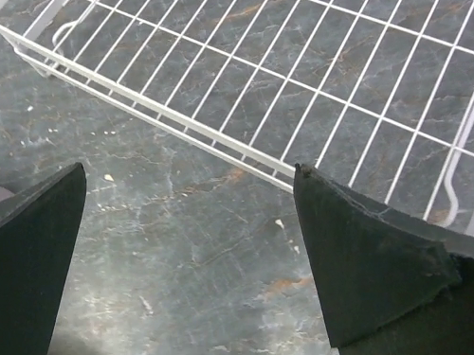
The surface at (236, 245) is 0 millimetres above the work surface.
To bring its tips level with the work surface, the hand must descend 183 millimetres.
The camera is 327 millimetres above the work surface.
